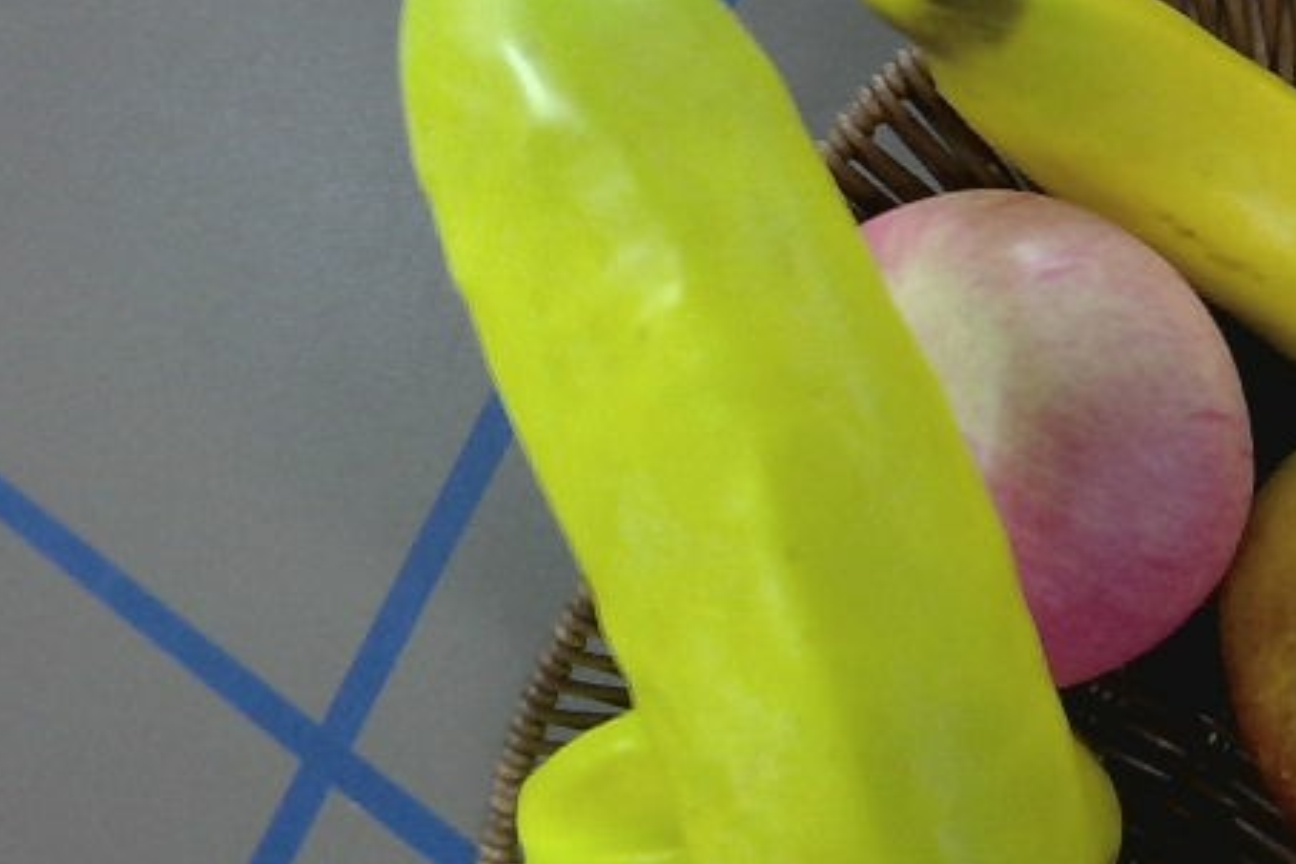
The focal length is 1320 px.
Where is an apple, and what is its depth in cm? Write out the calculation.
Position in the image: (1082, 364)
Opposite edges: (1003, 189), (1186, 618)
Size in the image = sqrt((1186 - 1003)^2 + (618 - 189)^2) = 466 px
Physical size: about 6.7 cm
Distance = focal length * physical size / size in the image = 1320 * 6.7 / 466 = 19.0 cm
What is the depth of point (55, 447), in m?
0.324
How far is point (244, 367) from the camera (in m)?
0.310
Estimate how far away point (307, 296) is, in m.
0.307
